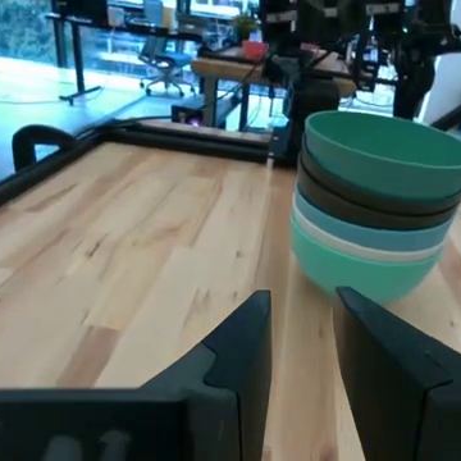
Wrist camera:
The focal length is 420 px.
[INFO] hand lateral shift for the teal-green bowl at <416, 172>: right: 10.1 cm
[INFO] the cyan bowl at <393, 241> separation from fingertips: 24.2 cm
